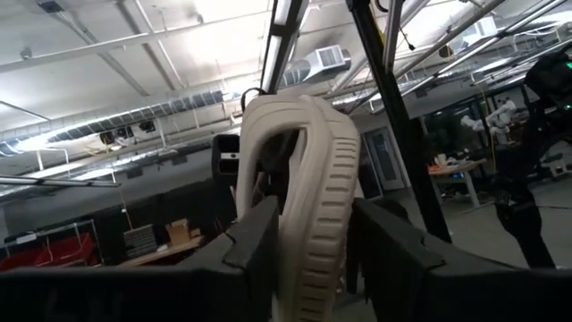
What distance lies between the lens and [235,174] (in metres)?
0.324

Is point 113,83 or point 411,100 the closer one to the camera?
point 113,83

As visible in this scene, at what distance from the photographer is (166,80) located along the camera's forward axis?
424.2 centimetres

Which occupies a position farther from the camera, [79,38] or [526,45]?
[526,45]

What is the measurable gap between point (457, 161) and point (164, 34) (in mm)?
4927

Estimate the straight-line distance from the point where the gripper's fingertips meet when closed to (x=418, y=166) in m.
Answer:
0.655

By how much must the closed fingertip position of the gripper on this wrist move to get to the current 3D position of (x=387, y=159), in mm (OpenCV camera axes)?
(1785, -96, 5101)

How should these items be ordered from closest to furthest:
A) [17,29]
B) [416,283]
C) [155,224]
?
1. [416,283]
2. [17,29]
3. [155,224]

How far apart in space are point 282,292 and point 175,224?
5739 mm

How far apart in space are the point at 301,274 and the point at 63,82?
4660 mm

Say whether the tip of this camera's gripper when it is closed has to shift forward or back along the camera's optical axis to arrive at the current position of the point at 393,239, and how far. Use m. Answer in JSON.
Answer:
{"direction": "back", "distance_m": 0.037}

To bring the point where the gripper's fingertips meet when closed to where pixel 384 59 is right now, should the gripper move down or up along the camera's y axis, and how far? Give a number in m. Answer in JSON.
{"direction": "up", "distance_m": 0.269}

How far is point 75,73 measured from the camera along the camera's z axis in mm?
3552

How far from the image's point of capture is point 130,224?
16.949 feet

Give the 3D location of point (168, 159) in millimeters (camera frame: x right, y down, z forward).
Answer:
(-2258, -81, 5464)

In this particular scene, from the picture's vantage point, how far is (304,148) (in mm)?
106

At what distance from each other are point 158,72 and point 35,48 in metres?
1.310

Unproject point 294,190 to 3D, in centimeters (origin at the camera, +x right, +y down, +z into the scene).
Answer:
(0.2, 0.9, 9.7)

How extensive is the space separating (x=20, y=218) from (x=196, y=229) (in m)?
2.883

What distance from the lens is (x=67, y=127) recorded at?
4.264 m

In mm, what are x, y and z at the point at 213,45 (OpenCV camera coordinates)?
(-956, -1520, 3691)

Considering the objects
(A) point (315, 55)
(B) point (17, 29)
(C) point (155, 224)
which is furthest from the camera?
(C) point (155, 224)

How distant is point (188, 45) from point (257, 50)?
963 millimetres

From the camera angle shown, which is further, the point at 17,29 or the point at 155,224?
the point at 155,224

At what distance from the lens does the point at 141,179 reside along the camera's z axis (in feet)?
17.525

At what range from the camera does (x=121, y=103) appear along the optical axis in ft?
14.554

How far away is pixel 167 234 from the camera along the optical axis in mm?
5308
